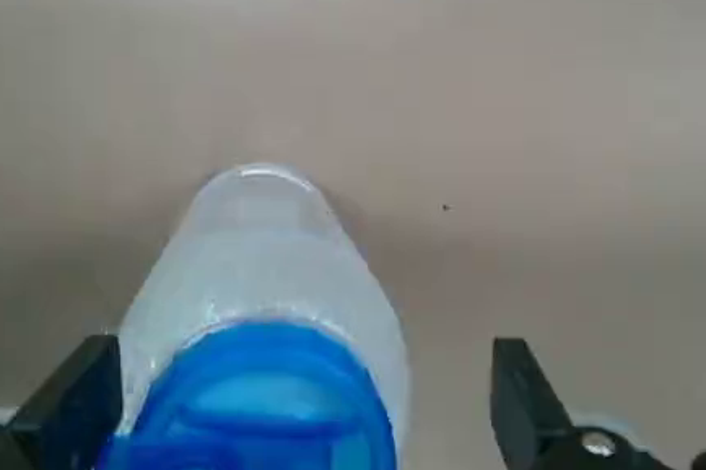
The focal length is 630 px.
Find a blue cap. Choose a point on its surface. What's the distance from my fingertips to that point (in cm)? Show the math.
Where the fingertips would meet: pixel (311, 347), depth ≈ 15.6 cm
Blue cap: pixel (264, 426), depth ≈ 13.3 cm
Ahead = object depth - fingertip depth = 13.3 - 15.6 = -2.3 cm
Right of the fingertips ≈ -0.9 cm
Down from the fingertips ≈ 1.0 cm
Distance = √(ahead² + right² + down²) = √((-2.3)² + (-0.9)² + 1.0²) = 2.7 cm
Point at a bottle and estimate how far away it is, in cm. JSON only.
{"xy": [267, 373], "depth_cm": 14.1}
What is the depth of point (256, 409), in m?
0.134
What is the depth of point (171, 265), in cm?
24.7
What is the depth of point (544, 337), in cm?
38.8
